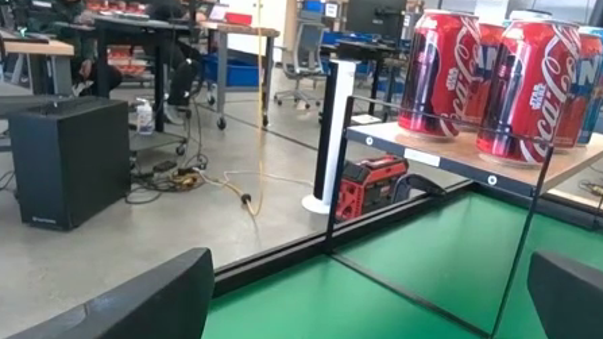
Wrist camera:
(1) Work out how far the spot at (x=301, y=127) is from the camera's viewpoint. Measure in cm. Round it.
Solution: 416 cm
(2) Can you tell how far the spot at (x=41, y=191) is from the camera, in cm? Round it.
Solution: 198 cm
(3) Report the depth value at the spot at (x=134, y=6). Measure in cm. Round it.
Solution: 277 cm
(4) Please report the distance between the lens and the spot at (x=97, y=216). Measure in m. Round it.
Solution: 2.23 m
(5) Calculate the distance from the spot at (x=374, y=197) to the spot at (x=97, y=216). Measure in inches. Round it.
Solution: 55 in
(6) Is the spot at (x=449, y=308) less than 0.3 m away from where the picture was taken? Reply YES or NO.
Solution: NO
